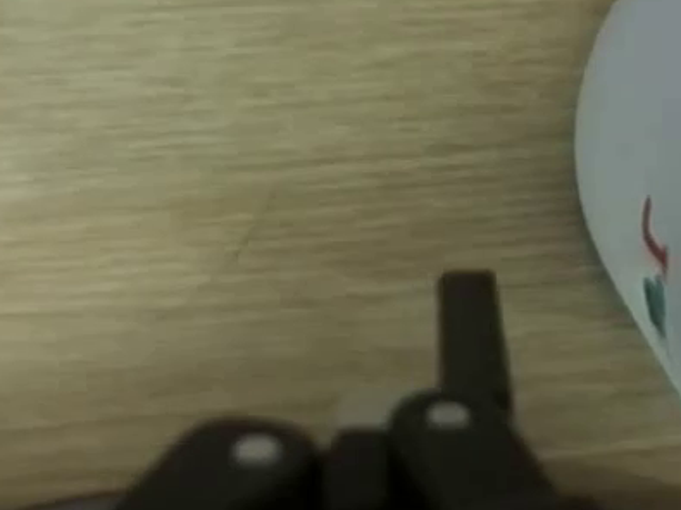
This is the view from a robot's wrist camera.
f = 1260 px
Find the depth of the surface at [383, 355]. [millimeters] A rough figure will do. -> 245
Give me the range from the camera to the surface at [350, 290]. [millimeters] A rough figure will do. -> 239
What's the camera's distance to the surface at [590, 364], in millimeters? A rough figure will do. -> 246
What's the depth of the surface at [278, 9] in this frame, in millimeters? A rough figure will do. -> 217
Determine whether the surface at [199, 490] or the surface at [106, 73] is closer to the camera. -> surface at [199, 490]
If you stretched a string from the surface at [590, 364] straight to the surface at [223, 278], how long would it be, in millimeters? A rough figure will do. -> 73
